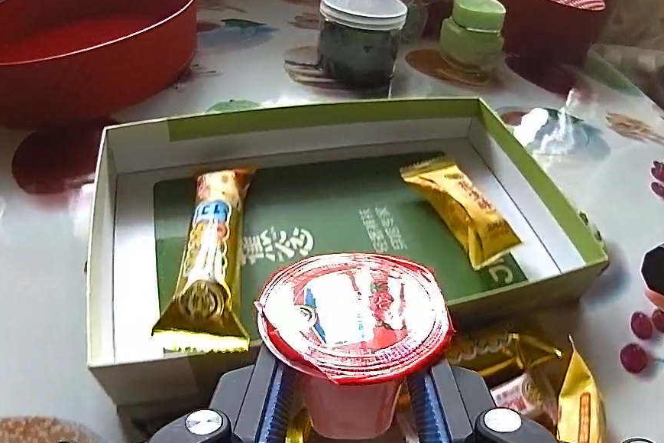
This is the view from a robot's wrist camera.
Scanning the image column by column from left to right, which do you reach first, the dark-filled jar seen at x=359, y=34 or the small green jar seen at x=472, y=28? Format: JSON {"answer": "the dark-filled jar"}
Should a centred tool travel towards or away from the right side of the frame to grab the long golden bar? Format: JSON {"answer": "away from"}
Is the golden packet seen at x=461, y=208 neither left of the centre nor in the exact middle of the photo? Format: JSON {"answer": "yes"}
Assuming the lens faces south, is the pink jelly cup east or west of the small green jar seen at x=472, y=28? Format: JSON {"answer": "east"}
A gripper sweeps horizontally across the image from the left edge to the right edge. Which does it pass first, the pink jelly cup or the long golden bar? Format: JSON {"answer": "the long golden bar"}
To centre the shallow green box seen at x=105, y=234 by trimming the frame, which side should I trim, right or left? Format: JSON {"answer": "right"}
